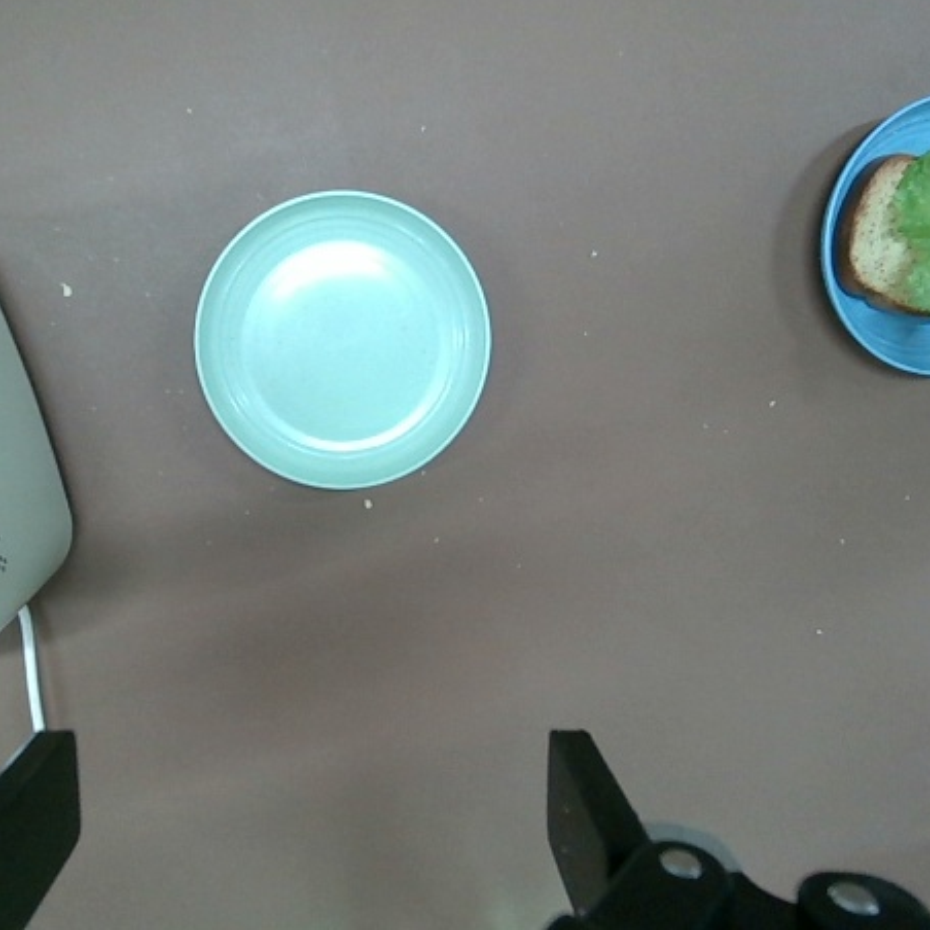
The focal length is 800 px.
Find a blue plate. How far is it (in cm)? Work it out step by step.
Location: (344, 332)
Opposite edges: (342, 192), (342, 488)
Apparent span = 488 - 192 = 296 px
True span ≈ 19.8 cm
Depth = focal length * true span / apparent span = 800 * 19.8 / 296 = 53.5 cm
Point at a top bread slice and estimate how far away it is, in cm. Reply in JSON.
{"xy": [875, 270], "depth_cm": 56.3}
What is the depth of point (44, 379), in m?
0.541
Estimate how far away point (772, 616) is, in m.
0.622
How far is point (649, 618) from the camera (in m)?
0.612
